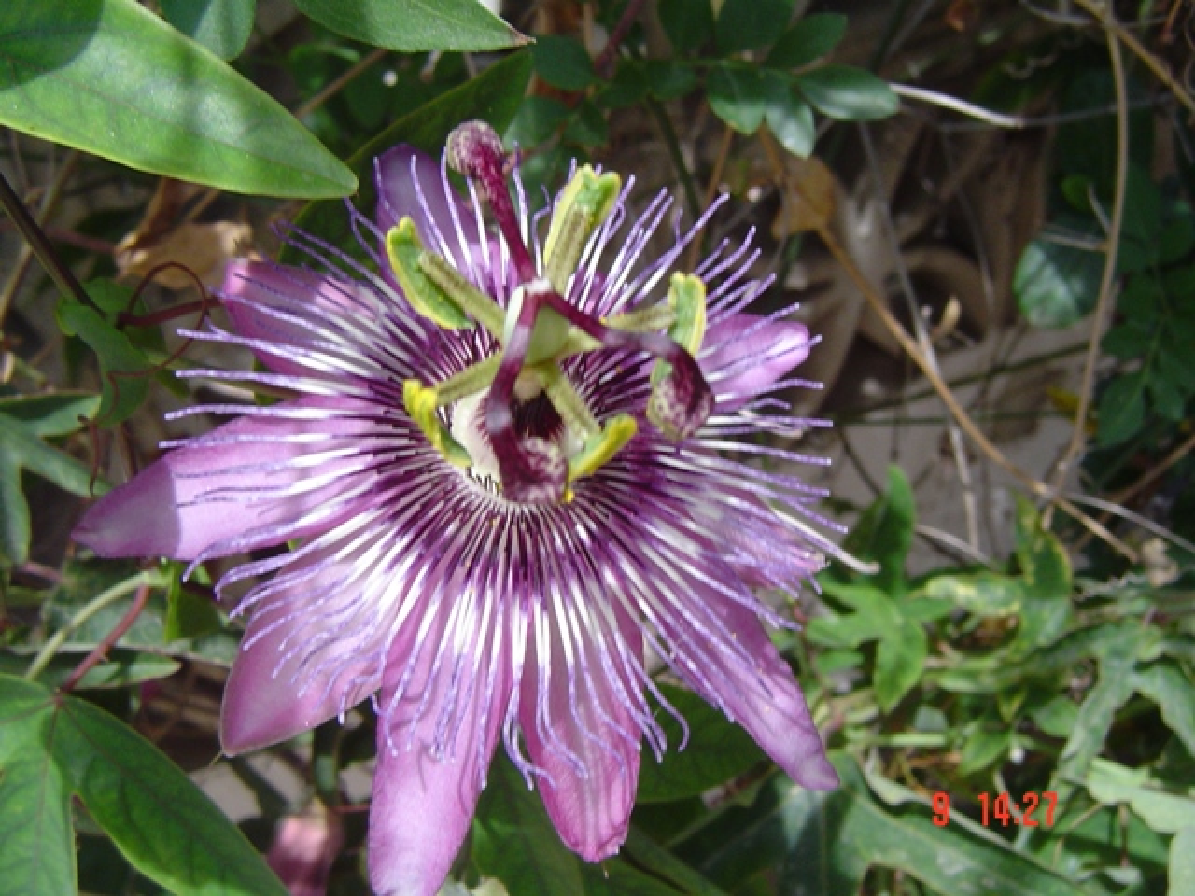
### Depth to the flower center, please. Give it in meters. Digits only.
0.210

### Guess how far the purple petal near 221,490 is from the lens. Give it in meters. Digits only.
0.199

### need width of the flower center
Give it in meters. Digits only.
0.037

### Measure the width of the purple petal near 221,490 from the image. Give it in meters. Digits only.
0.014

